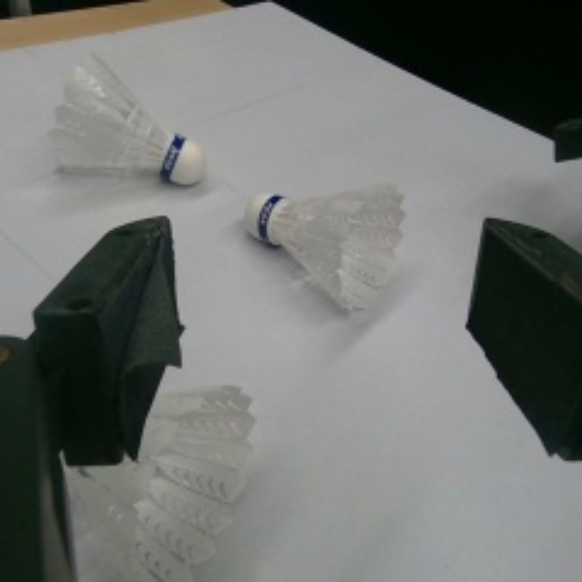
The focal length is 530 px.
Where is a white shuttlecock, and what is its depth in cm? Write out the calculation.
Location: (335, 231)
Edges: (323, 197), (331, 293)
Size in the image = √((331 − 323)² + (293 − 197)²) = 96 px
Actual size ≈ 4.6 cm
Depth = focal length × actual size ÷ size in the image = 530 × 4.6 ÷ 96 = 25.4 cm
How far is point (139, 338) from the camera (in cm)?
9.1
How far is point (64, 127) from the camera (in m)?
0.266
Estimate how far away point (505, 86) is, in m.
0.575
